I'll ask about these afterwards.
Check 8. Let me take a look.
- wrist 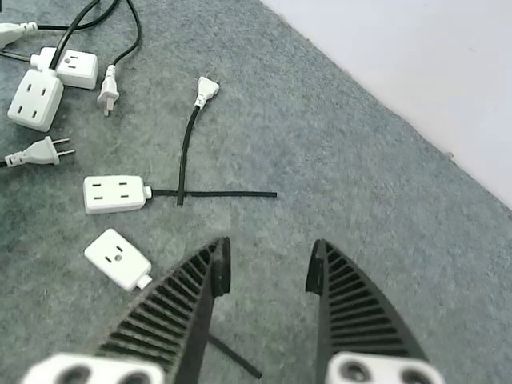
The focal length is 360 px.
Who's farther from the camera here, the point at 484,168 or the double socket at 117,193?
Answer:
the point at 484,168
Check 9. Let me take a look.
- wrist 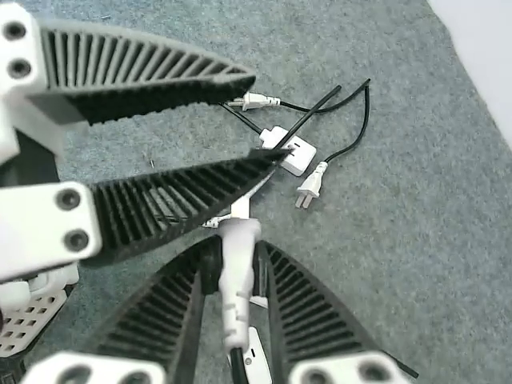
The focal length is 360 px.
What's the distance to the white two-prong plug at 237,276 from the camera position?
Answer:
11.7cm
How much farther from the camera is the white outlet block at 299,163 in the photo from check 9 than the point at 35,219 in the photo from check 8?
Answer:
6.1cm
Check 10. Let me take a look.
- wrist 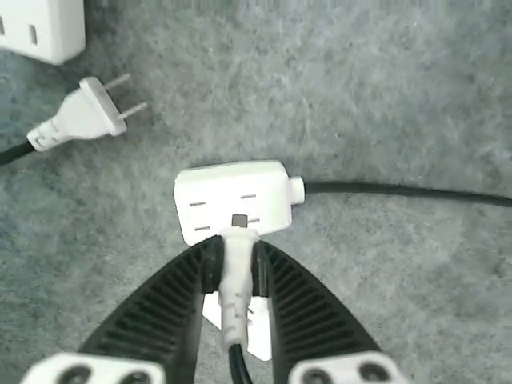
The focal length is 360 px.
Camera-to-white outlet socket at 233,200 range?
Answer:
15.6cm
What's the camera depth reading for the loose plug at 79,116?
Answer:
15.1cm
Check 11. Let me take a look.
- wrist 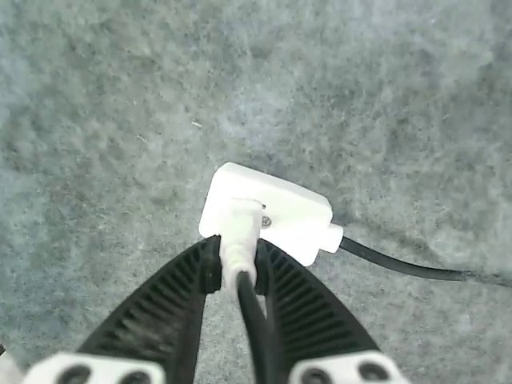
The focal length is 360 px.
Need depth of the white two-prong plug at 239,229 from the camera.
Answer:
13.3cm
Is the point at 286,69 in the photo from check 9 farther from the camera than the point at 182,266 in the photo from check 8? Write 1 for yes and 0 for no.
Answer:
1
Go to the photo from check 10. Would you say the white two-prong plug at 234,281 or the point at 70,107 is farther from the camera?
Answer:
the point at 70,107
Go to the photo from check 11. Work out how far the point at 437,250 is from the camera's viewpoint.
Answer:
16.3cm
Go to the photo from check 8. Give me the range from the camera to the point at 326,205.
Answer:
42.2cm
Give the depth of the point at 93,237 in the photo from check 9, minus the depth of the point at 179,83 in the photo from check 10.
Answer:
-5.9cm
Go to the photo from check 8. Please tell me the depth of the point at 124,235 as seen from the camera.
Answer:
32.3cm
